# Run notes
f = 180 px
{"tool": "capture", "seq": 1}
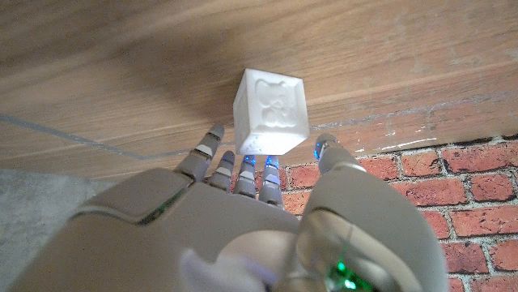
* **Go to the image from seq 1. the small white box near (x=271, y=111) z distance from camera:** 133 millimeters
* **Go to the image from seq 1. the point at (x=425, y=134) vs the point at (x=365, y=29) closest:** the point at (x=365, y=29)
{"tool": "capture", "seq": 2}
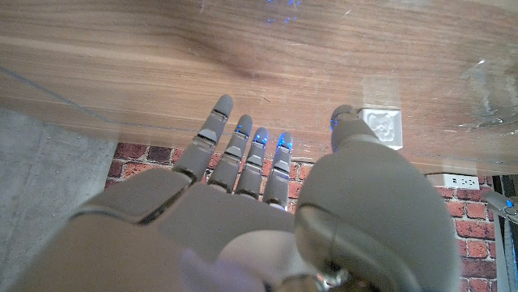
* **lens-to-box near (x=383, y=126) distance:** 248 millimeters
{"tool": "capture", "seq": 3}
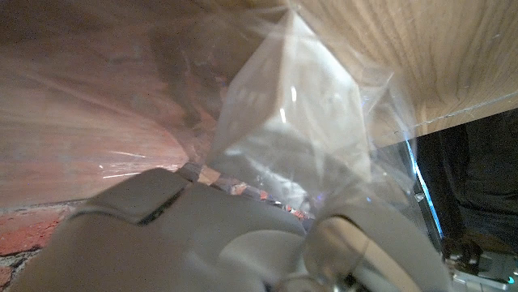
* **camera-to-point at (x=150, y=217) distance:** 58 millimeters
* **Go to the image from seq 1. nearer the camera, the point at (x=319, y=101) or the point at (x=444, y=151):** the point at (x=319, y=101)
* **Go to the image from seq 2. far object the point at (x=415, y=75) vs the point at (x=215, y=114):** the point at (x=415, y=75)
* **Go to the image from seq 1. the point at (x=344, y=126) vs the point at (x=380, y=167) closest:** the point at (x=344, y=126)
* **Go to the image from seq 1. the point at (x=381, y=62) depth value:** 148 millimeters
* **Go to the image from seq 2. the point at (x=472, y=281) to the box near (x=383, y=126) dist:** 925 millimeters
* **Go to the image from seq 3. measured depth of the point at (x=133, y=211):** 56 millimeters
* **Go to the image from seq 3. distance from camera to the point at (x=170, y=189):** 66 millimeters
